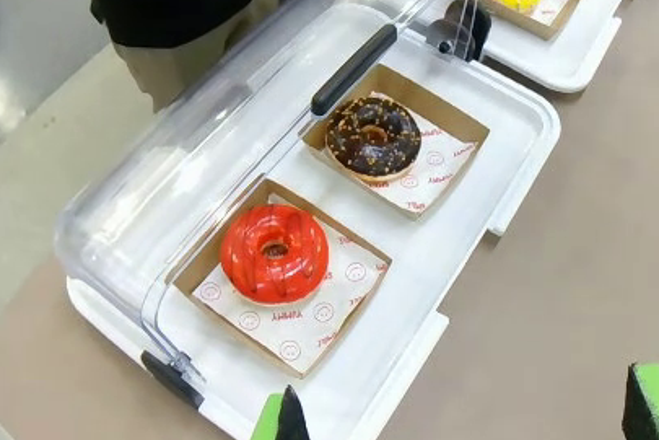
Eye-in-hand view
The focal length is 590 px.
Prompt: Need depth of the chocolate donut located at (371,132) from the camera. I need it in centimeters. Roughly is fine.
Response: About 57 centimeters

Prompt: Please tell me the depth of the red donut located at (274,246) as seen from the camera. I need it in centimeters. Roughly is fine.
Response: About 50 centimeters

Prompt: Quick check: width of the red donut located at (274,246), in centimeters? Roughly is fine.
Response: About 9 centimeters

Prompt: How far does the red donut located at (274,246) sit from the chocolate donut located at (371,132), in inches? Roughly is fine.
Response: About 6 inches

